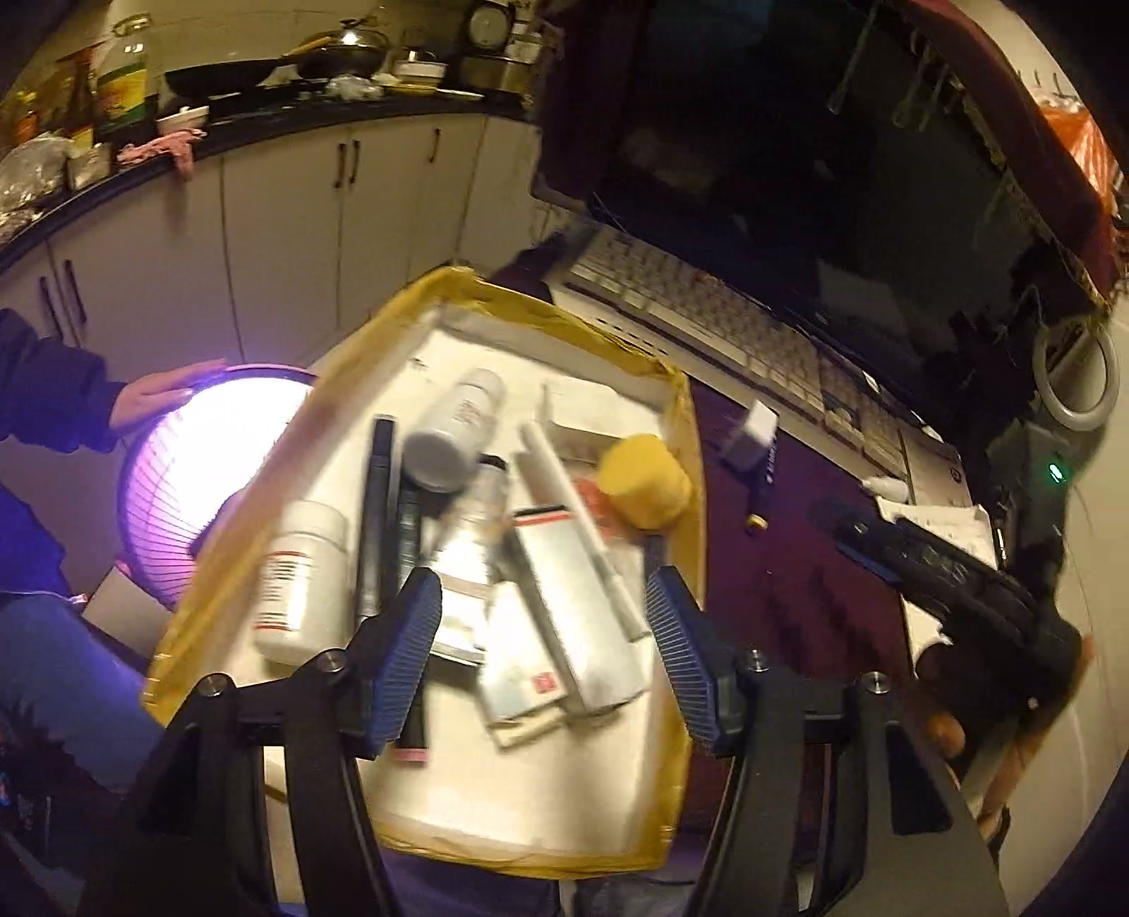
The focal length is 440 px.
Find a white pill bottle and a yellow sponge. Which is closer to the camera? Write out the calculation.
White pill bottle: at (300, 612), depth: about 12.5 cm
Yellow sponge: at (641, 479), depth: about 20.6 cm
Depths: 12.5 < 20.6
Answer: white pill bottle
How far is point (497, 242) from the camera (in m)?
1.59
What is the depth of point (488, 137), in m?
1.27
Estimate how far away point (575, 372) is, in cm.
29.5
